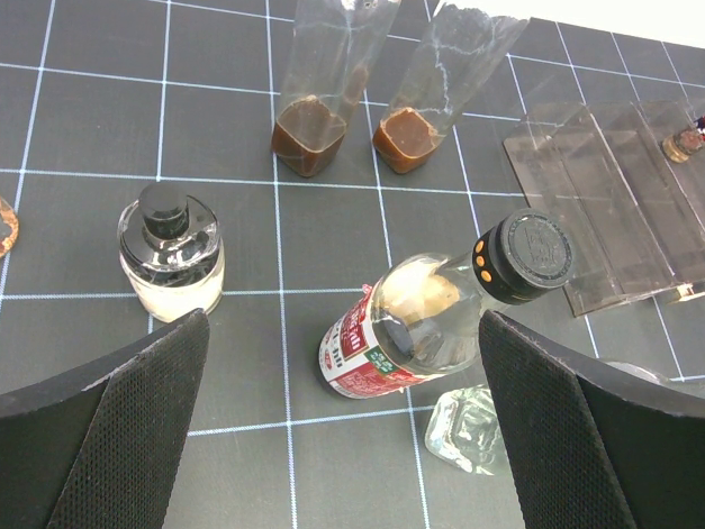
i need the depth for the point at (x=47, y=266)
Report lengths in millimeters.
337 millimeters

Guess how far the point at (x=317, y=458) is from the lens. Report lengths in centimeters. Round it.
34 centimeters

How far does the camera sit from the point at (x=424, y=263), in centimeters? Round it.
22 centimeters

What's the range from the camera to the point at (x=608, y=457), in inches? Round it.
3 inches

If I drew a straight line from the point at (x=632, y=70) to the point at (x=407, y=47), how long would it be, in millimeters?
371 millimeters

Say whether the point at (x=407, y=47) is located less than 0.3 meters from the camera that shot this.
no

